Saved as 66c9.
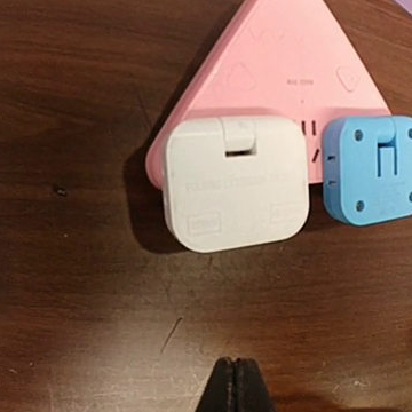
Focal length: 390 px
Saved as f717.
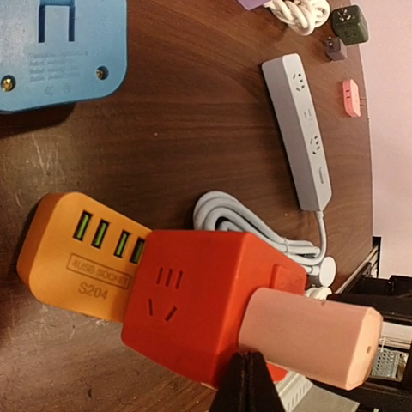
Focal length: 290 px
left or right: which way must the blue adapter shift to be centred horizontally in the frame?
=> right
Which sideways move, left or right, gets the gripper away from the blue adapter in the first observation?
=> left
